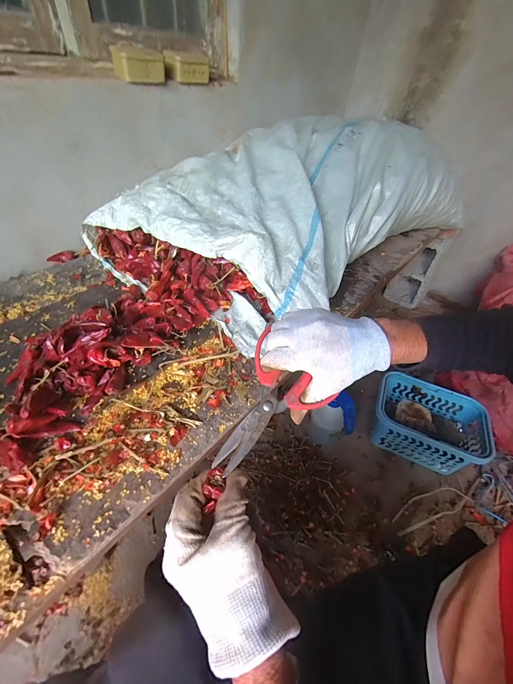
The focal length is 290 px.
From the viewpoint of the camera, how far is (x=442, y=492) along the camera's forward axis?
2.869 feet

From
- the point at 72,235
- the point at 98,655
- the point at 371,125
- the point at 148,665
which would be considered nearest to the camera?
the point at 148,665

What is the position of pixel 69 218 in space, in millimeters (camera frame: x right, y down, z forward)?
(-517, -342, 794)

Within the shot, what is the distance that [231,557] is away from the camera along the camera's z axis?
0.213 meters

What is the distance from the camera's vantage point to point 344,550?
2.420ft

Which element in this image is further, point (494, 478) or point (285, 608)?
point (494, 478)

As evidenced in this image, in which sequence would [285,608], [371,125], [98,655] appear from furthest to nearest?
[371,125] → [98,655] → [285,608]

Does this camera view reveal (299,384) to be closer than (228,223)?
Yes

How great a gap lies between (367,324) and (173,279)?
19.81 inches

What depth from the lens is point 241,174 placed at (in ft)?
2.882

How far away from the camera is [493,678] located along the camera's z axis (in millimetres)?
193

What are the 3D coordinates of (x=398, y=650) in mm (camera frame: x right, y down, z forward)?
(134, 291, 271)

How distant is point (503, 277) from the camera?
1.259m

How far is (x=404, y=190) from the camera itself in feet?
2.732

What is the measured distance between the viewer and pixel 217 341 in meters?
0.635

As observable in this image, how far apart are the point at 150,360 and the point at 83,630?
24.17 inches

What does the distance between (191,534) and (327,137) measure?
1.159 metres

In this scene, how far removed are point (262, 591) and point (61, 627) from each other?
74.0 centimetres

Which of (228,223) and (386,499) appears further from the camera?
(386,499)

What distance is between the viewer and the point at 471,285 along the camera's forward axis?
5.222ft

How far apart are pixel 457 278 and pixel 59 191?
1810 millimetres

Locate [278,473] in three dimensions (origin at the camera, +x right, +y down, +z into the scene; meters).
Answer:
(0.067, 0.397, 0.865)

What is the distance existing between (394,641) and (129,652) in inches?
9.88
